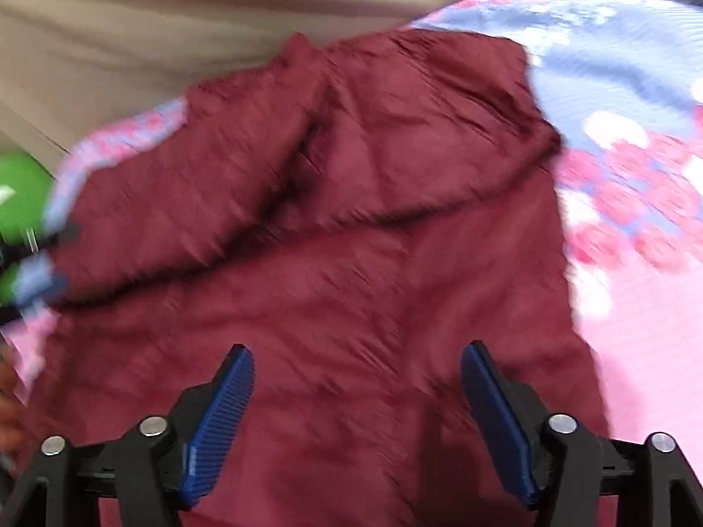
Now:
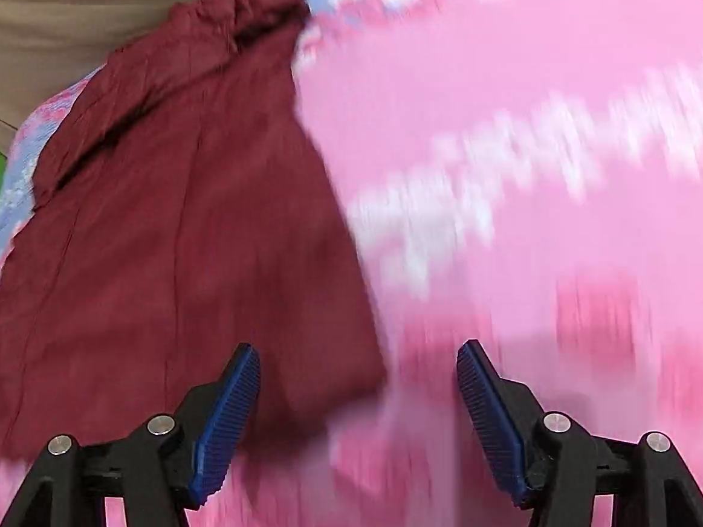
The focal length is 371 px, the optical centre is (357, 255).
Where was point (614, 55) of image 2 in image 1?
out of view
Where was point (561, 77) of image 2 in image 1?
out of view
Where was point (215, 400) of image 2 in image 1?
on the gripper
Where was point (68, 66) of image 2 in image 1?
[133, 92]
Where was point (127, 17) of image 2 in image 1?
[217, 42]
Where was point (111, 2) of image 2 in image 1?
[195, 17]
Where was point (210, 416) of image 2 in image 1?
on the gripper
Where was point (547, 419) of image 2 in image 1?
on the gripper
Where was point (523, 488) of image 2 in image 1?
on the gripper
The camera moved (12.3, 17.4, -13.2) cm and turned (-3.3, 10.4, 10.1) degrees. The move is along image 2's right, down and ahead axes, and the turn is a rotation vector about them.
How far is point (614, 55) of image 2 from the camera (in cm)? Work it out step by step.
Match in image 1: out of view, so can't triangulate
Depth ≈ 19.2 cm
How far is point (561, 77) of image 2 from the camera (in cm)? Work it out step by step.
Match in image 1: out of view, so can't triangulate
Depth ≈ 20.0 cm
